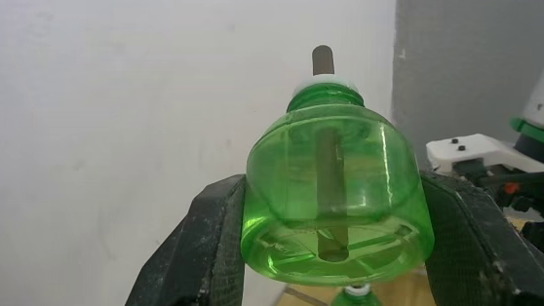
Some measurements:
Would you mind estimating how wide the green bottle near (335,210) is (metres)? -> About 0.040 m
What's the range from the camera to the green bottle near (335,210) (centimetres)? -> About 7.5 cm
